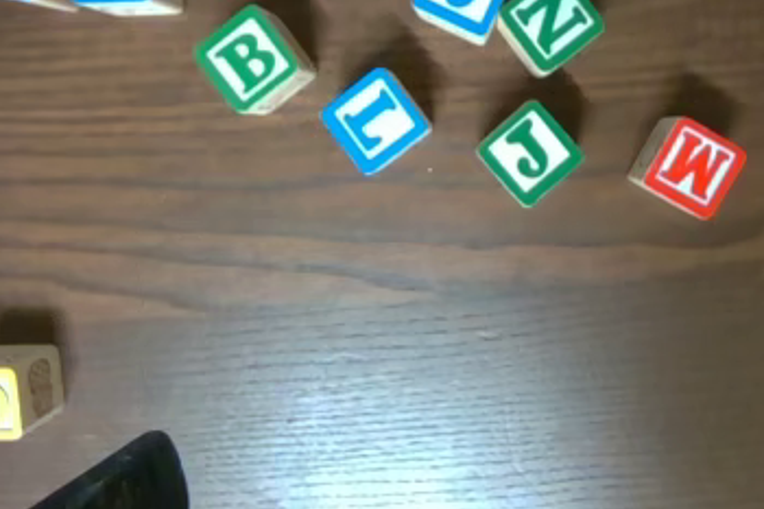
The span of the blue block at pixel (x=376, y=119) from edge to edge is 3.1cm.
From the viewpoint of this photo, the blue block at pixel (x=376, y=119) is 26.6cm away.
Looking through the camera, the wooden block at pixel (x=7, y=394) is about 28.1cm away.
